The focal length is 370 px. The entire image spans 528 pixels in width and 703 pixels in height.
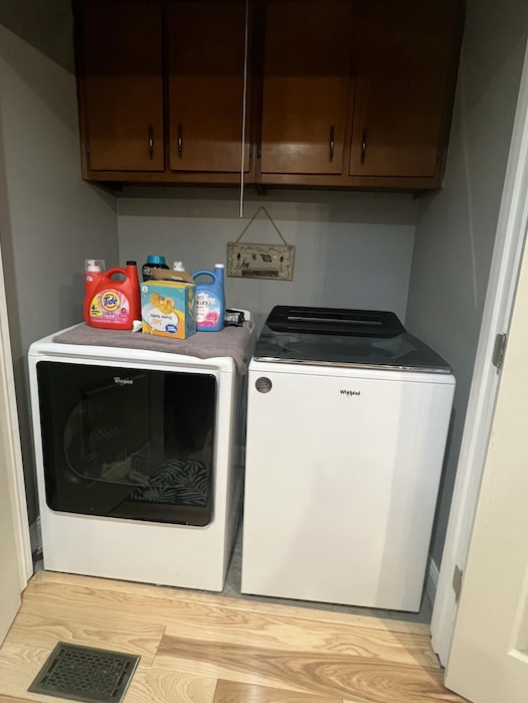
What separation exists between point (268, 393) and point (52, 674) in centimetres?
102

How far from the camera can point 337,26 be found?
4.49ft

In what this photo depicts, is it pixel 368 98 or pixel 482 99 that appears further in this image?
pixel 368 98

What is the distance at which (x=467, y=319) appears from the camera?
4.05ft

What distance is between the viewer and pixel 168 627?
1.29 meters

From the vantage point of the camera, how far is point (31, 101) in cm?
132

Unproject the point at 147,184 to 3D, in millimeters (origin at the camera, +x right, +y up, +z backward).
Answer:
(-603, 868, -1896)

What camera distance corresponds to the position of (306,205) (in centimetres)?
187

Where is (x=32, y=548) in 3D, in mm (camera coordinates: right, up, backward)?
(-910, -770, -1524)

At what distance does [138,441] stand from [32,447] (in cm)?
49

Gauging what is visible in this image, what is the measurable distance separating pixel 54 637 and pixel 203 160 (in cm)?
181

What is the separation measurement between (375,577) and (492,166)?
139 cm

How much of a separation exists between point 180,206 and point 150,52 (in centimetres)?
66

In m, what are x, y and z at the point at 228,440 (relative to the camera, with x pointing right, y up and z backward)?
(-0.12, -0.29, -1.25)

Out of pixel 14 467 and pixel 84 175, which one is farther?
pixel 84 175

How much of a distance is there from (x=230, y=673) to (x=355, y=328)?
3.91 ft

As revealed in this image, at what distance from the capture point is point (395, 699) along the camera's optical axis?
3.69 feet

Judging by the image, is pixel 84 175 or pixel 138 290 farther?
pixel 84 175

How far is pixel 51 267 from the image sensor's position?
1516mm

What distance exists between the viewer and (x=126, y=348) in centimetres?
123

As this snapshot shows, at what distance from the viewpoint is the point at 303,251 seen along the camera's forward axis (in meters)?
1.93
